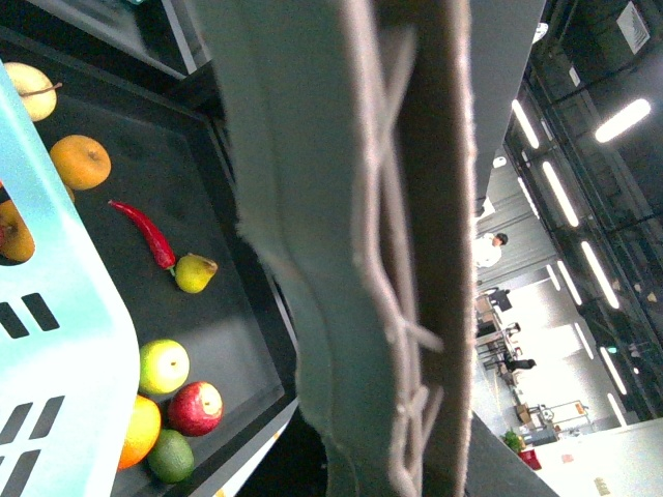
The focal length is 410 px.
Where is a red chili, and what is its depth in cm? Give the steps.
Position in the image: (155, 238)
Opposite edges: (123, 203), (173, 265)
Apparent size = √((173 - 123)² + (265 - 203)²) = 80 px
True size ≈ 12.8 cm
Depth = focal length · true size / apparent size = 410 · 12.8 / 80 = 65.6 cm
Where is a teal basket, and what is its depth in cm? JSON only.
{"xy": [67, 335], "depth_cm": 21.1}
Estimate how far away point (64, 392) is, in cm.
20.6
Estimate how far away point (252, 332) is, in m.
0.877
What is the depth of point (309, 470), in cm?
6.3
